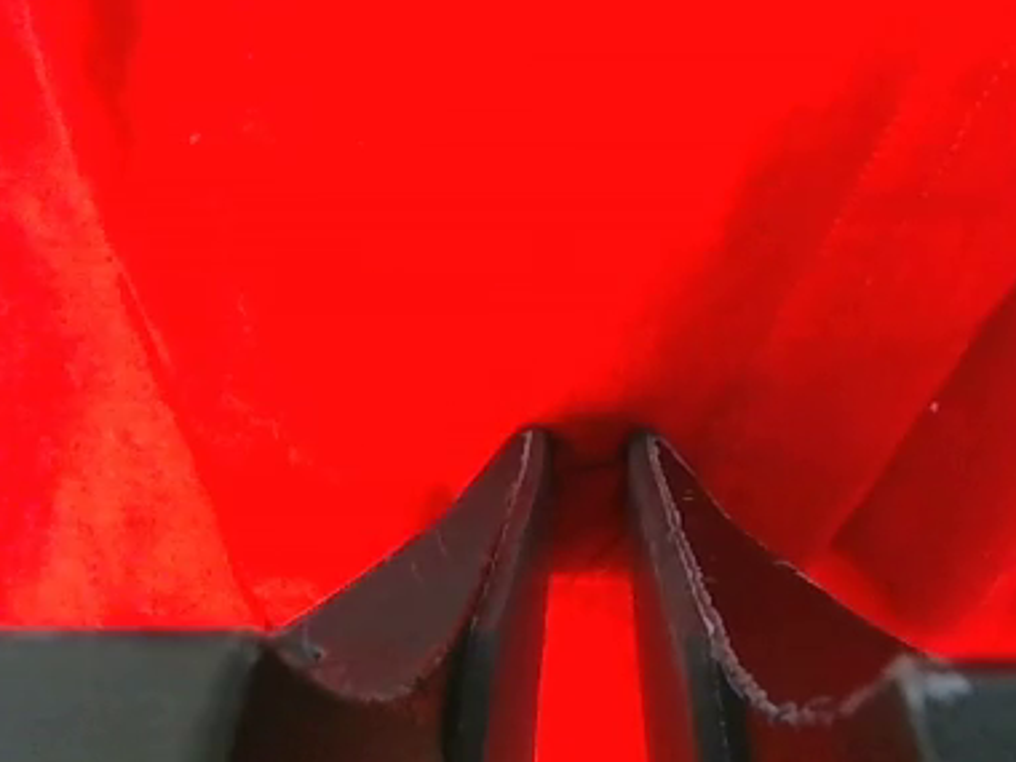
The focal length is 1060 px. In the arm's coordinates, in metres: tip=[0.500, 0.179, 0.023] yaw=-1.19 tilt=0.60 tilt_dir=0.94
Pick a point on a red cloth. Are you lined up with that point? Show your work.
Red cloth: at (856, 86)
Spot straight below the gripper: (586, 458)
Offset right in the picture ≈ 0.032 m
Offset up in the picture ≈ 0.054 m
Picture right, in the arm's axes = (cos(yaw), sin(yaw)) = (cos(-1.19), sin(-1.19)) = (0.372, -0.928)
Picture up, in the arm's axes = (-sin(yaw), cos(yaw)) = (0.928, 0.372)
Move = offset right × picture right + offset up × picture up = 0.032 × (0.372, -0.928) + 0.054 × (0.928, 0.372) = (0.062, -0.010) m
Target = tip + move = (0.500, 0.179) + (0.062, -0.010) = (0.562, 0.169) m
Length of the move = √(0.062² + (-0.010)²) = 0.063 m
Lined up (within 0.02 m)? 0.063 ≥ 0.02, so no
